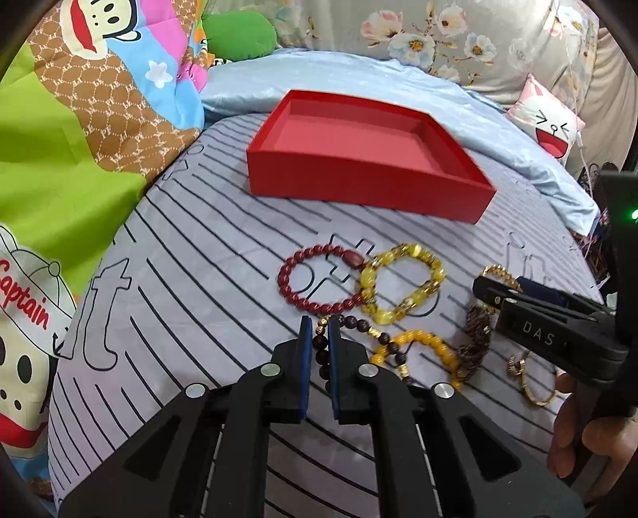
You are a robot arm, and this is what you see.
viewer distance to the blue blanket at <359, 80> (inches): 19.0
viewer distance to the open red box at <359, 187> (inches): 8.1
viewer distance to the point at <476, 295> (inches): 6.5
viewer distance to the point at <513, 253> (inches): 8.3
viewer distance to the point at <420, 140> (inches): 14.0
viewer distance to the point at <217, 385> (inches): 4.6
